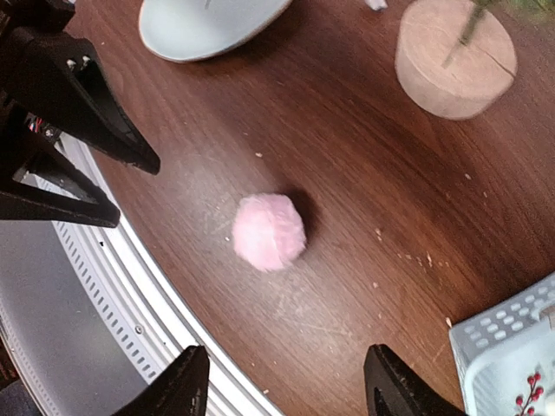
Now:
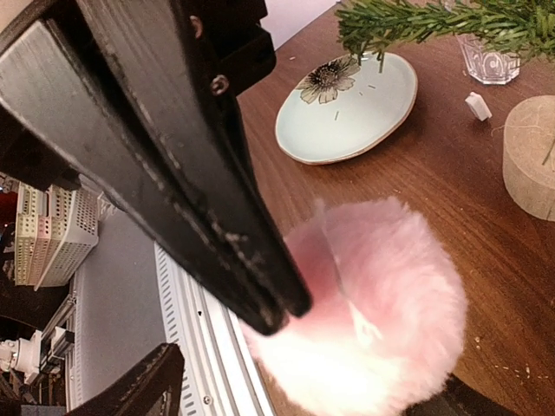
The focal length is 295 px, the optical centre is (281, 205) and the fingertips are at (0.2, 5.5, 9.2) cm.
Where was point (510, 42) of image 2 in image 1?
out of view
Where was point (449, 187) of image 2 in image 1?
[337, 78]
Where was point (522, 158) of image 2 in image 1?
[420, 57]
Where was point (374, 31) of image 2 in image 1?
out of view
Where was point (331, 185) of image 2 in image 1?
[207, 81]
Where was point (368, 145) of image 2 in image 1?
[246, 36]
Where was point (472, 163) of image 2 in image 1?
[362, 53]
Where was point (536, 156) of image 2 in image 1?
[435, 57]
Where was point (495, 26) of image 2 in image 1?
out of view
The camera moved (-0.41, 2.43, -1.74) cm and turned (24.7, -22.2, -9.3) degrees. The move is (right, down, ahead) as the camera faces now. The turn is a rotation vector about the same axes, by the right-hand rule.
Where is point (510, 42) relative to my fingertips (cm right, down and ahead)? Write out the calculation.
Match in image 1: out of view, so can't triangulate
Estimated depth ≈ 9.0 cm
Right of the camera ≈ 10.3 cm
Down from the camera ≈ -7.4 cm
Offset = (right, down, depth) - fingertips = (10.3, -7.4, 9.0) - (0.2, 5.5, 9.2) = (10.1, -12.9, -0.2) cm
Between the fingers? no
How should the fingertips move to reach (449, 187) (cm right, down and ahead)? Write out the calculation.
Match in image 1: (337, 78)
Lens distortion: too large to triangulate
Estimated depth ≈ 24.1 cm
Right of the camera ≈ 15.5 cm
Down from the camera ≈ -1.7 cm
Offset = (right, down, depth) - fingertips = (15.5, -1.7, 24.1) - (0.2, 5.5, 9.2) = (15.3, -7.2, 14.9) cm
Between the fingers? no
